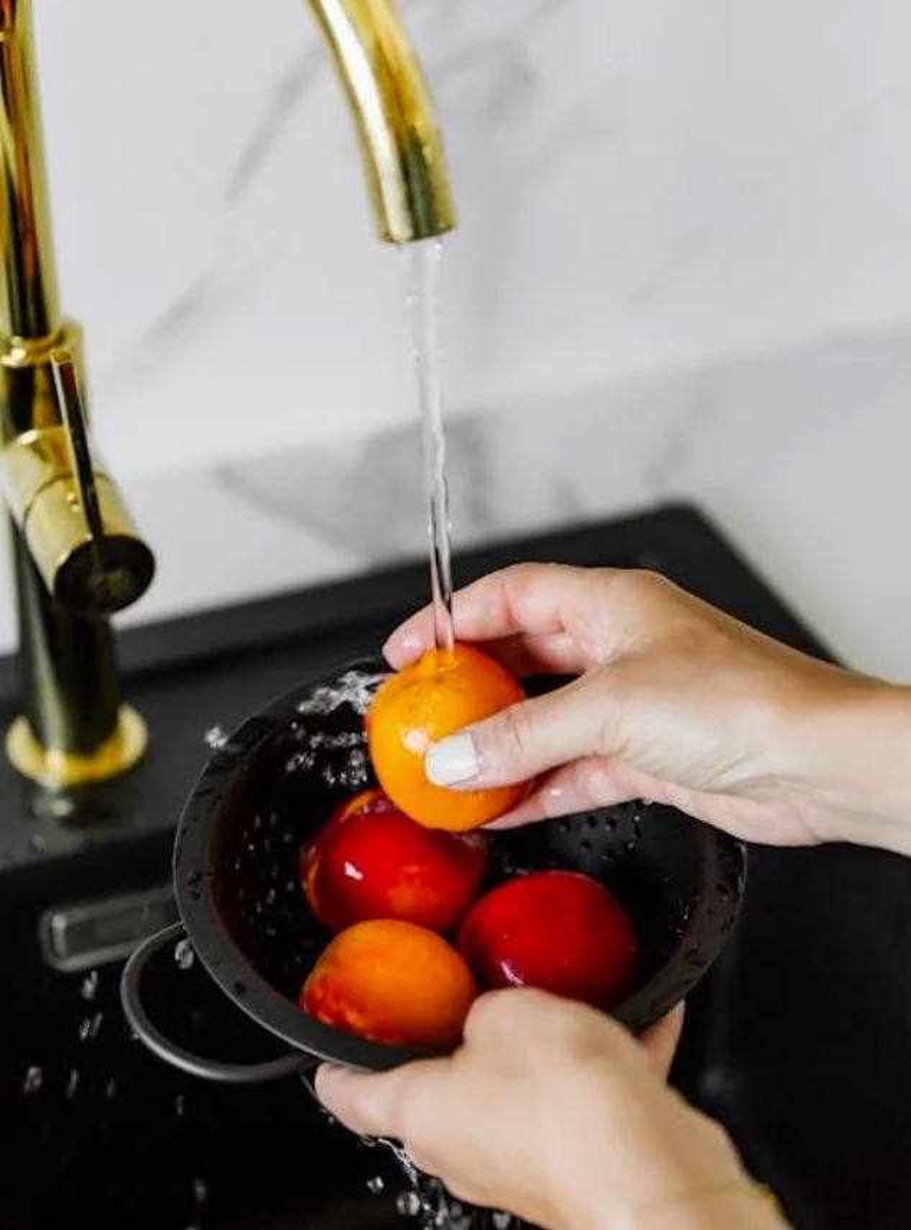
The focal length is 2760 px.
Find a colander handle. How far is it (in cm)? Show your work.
Location: (177, 1050)
Endpoints: (123, 973), (277, 1079)
Size in the image = √((277 − 123)² + (1079 − 973)²) = 187 px
Real size ≈ 6.6 cm
Depth = focal length × real size ÷ size in the image = 2760 × 6.6 ÷ 187 = 97.4 cm
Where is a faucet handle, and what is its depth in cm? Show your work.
Location: (76, 435)
Endpoints: (59, 347), (98, 541)
Size in the image = √((98 − 59)² + (541 − 347)²) = 198 px
Real size ≈ 7.6 cm
Depth = focal length × real size ÷ size in the image = 2760 × 7.6 ÷ 198 = 105.9 cm
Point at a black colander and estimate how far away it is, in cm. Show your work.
Location: (289, 940)
Endpoints: (177, 875), (743, 884)
Size in the image = √((743 − 177)² + (884 − 875)²) = 566 px
Real size ≈ 21.4 cm
Depth = focal length × real size ÷ size in the image = 2760 × 21.4 ÷ 566 = 104.4 cm
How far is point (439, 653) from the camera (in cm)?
106.4
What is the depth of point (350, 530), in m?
1.366
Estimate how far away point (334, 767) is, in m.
1.089
